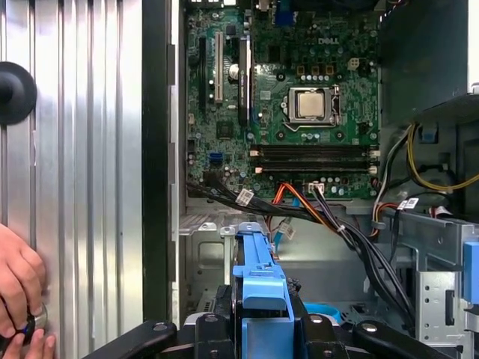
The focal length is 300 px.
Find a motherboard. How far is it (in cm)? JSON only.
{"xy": [281, 95], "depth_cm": 37.7}
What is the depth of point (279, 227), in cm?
34.3
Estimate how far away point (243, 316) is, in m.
0.120
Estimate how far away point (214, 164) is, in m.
0.376
